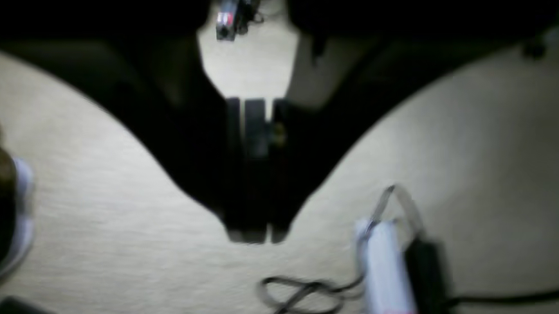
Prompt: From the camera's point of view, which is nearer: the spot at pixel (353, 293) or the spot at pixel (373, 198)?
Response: The spot at pixel (353, 293)

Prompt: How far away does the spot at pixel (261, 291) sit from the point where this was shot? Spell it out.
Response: Sixty-one centimetres

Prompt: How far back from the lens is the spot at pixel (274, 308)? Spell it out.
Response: Fifty-nine centimetres

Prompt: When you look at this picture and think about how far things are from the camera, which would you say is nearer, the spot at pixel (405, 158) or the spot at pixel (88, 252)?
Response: The spot at pixel (88, 252)

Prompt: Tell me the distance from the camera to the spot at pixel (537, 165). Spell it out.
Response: Ninety-seven centimetres

